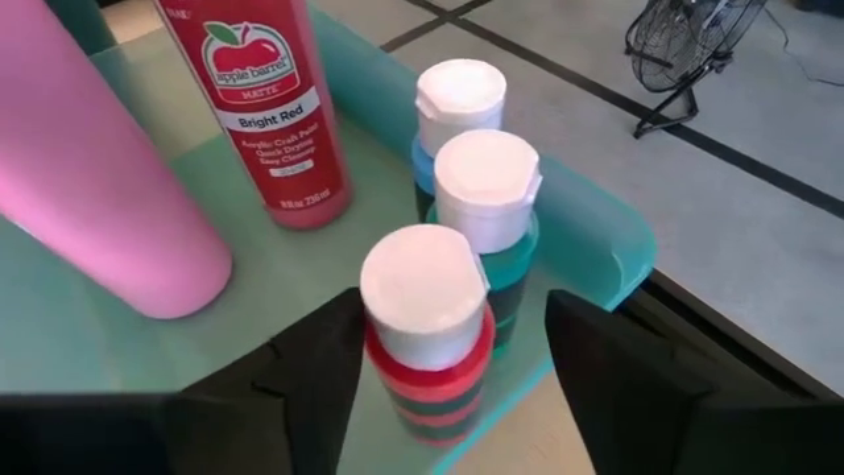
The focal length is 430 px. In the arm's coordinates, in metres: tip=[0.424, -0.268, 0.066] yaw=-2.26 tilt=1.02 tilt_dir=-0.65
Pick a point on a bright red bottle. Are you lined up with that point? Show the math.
Bright red bottle: pixel (257, 106)
Going straight down, the gripper lands at: (461, 307)
Gap right in the picture ≈ -0.072 m
Gap up in the picture ≈ 0.084 m
Picture right, in the arm's axes = (cos(yaw), sin(yaw)) = (cos(-2.26), sin(-2.26)) = (-0.636, -0.772)
Picture up, in the arm's axes = (-sin(yaw), cos(yaw)) = (0.772, -0.636)
Move = gap right · picture right + gap up · picture up = -0.072 · (-0.636, -0.772) + 0.084 · (0.772, -0.636) = (0.111, 0.002) m
New position = tip + move = (0.424, -0.268) + (0.111, 0.002) = (0.535, -0.266) m
Length of the move = √(0.111² + 0.002²) = 0.111 m
Lined up (within 0.02 m)? 0.111 ≥ 0.02, so no
